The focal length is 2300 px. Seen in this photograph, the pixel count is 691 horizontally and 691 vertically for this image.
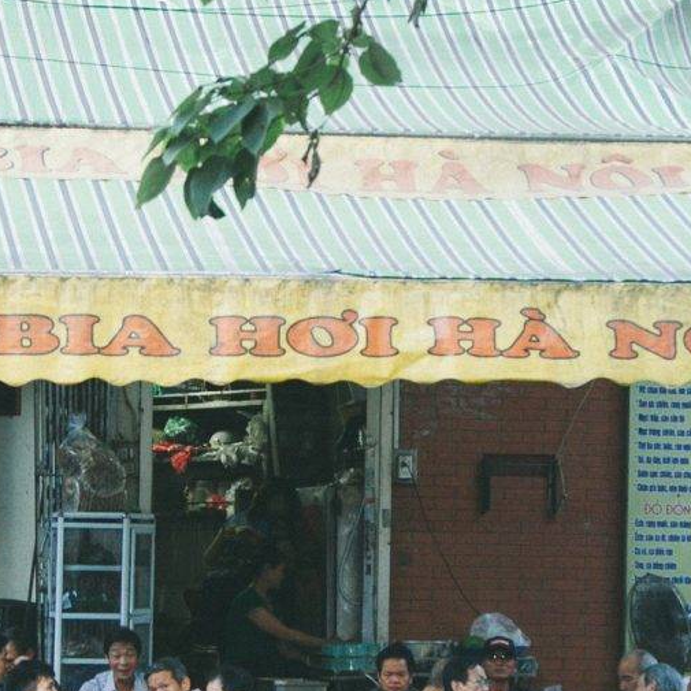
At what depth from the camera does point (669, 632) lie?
45.8 feet

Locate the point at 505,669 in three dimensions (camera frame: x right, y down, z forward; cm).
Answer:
(86, 174, 1232)

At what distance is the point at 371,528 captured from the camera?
45.2 ft

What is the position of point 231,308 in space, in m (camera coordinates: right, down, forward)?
(-0.52, -0.17, 10.61)

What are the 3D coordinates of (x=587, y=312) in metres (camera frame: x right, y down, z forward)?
(1.14, -0.15, 10.83)

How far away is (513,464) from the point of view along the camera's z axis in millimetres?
14008

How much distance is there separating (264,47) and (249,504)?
136 inches

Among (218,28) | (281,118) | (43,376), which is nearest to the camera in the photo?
(281,118)

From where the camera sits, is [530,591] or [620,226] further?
[530,591]

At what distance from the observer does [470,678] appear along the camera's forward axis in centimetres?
1133

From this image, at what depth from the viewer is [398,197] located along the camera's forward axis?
11868mm

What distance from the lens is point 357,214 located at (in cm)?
1170

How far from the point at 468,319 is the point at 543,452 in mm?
3476

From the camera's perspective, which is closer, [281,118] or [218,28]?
[281,118]

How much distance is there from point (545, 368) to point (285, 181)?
195cm

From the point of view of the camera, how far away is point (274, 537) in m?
14.7

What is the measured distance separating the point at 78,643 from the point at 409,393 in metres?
2.58

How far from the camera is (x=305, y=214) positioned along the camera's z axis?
11.7 meters

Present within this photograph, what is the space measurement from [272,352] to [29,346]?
3.63 ft

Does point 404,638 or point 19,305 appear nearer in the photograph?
point 19,305

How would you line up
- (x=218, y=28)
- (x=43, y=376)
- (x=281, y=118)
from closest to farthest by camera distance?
(x=281, y=118) < (x=43, y=376) < (x=218, y=28)

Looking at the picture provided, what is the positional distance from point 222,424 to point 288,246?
15.1ft

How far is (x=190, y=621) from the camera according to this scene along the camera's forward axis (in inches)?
605
